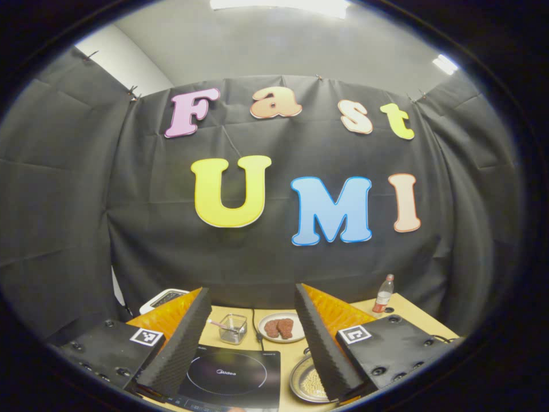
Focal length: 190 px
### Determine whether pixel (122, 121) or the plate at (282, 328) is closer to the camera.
Looks like the plate at (282, 328).

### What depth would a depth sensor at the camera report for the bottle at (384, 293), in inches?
I'd estimate 23.1in.

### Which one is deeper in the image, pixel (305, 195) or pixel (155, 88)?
Pixel (155, 88) is the farther one.

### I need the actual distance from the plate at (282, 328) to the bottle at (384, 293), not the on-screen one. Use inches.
~17.7in

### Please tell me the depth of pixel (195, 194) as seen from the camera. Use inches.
Approximately 28.7in.

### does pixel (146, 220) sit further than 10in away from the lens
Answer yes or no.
yes

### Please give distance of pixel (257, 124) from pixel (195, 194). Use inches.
Around 18.2in.

